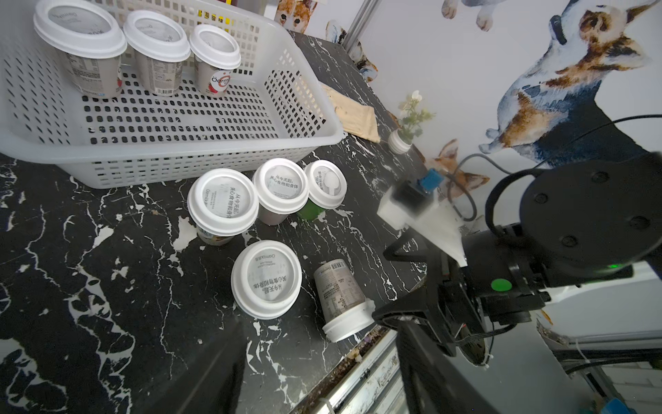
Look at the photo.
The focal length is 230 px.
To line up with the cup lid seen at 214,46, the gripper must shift left.
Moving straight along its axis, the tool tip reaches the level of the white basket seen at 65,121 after 7.9 inches.
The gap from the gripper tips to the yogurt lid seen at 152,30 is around 15.9 inches.
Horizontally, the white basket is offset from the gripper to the left.
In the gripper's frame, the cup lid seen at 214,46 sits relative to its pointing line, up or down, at 5.0 inches up.
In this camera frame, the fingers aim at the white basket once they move up.
